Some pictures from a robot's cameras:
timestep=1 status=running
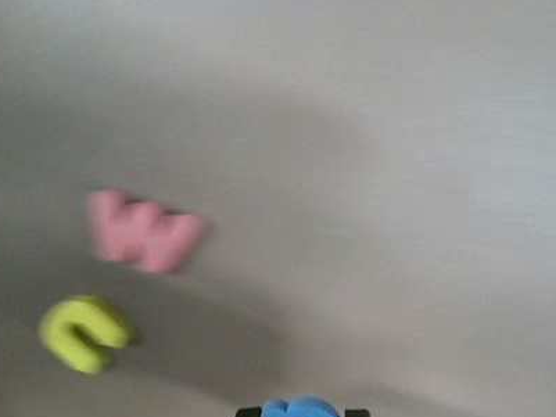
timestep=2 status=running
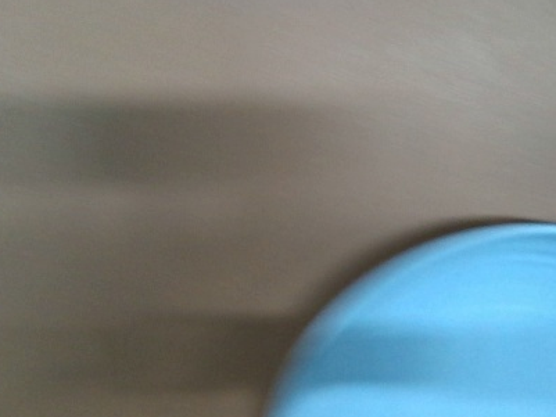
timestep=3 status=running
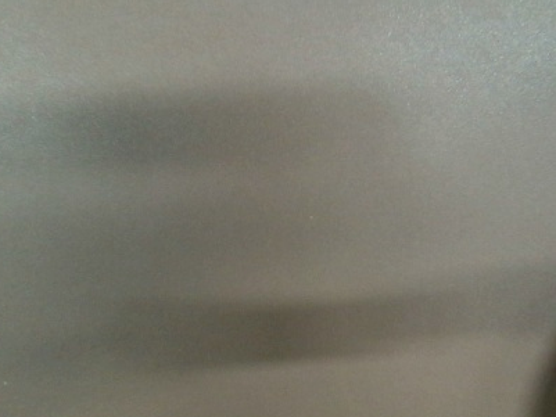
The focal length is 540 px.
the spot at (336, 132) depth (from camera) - 9.0 in
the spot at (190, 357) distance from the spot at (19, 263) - 3.5 in
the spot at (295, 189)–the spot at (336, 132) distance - 1.2 in
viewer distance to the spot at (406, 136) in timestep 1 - 7.4 in
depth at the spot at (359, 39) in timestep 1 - 7.3 in
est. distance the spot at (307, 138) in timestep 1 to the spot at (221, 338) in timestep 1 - 3.2 in
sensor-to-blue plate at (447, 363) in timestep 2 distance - 8.6 in
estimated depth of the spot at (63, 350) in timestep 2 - 9.1 in
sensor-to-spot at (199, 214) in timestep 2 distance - 8.5 in
